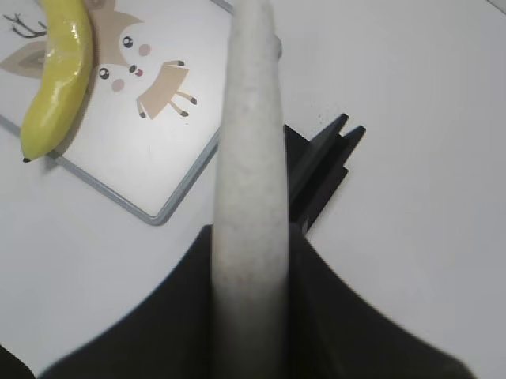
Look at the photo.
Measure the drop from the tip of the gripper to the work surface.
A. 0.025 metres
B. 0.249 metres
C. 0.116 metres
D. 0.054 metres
B.
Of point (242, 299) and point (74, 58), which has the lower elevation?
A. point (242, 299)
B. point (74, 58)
B.
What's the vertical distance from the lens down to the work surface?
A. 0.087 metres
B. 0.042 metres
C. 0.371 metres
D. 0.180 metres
C.
